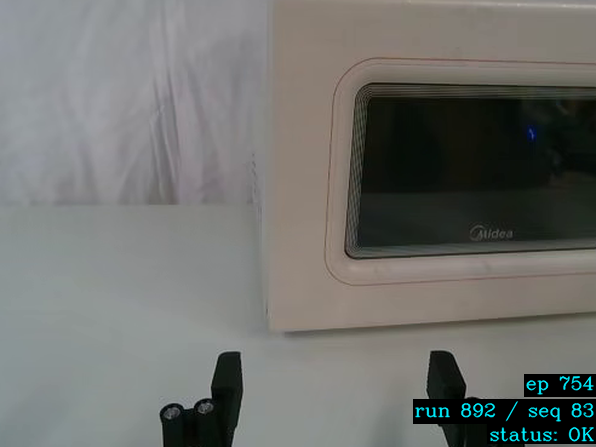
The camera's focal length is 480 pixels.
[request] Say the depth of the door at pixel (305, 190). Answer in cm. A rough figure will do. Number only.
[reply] 32
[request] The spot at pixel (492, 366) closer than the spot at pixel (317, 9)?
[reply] no
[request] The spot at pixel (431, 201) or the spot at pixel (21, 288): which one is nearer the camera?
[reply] spot at pixel (431, 201)
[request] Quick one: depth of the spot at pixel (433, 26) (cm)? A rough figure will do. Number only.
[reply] 29
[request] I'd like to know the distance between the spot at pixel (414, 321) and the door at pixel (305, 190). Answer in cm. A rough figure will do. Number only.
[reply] 15
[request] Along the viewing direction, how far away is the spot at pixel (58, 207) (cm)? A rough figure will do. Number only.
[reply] 60
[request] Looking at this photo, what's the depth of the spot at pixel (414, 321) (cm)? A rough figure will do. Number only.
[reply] 39
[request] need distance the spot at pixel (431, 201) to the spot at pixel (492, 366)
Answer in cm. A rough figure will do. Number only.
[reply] 13
